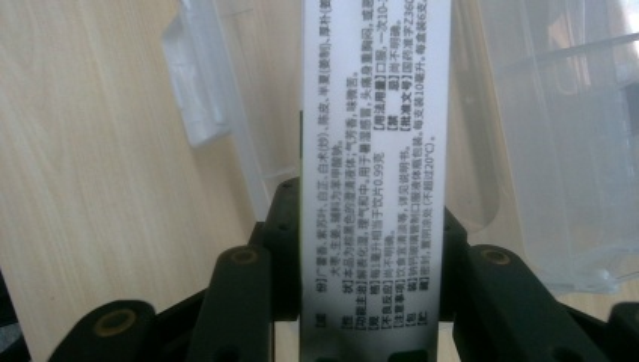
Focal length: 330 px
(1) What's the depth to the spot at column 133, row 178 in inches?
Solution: Roughly 10.0 inches from the viewpoint.
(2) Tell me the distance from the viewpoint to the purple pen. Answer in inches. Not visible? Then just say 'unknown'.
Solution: unknown
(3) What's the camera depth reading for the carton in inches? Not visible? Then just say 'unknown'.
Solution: Looks like 2.6 inches.
